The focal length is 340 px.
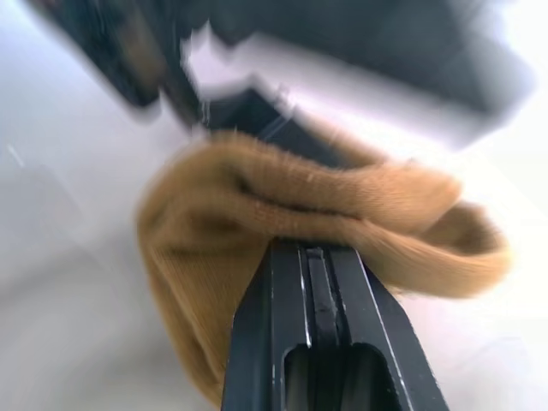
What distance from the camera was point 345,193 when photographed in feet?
0.250

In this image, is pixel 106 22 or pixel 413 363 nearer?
pixel 413 363

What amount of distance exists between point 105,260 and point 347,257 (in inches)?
3.90

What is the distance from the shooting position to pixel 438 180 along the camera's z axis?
0.089 meters

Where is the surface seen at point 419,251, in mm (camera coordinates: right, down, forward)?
(36, 11, 80)

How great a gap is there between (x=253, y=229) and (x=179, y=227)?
0.020 metres

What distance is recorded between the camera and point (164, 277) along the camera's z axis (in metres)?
0.090

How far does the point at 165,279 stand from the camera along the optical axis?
0.090 meters

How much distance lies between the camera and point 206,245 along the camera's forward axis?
88 millimetres

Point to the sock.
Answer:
(282, 205)

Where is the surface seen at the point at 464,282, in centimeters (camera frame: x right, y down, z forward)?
(4.8, 1.9, 8.2)

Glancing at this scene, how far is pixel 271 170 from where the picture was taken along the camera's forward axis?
0.258ft

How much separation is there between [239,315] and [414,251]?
44 mm

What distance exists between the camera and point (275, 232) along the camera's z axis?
79 mm

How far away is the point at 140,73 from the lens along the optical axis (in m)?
0.101

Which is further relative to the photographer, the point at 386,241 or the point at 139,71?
the point at 139,71

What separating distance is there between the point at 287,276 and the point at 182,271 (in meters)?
0.033

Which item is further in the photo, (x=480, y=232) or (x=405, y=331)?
(x=480, y=232)
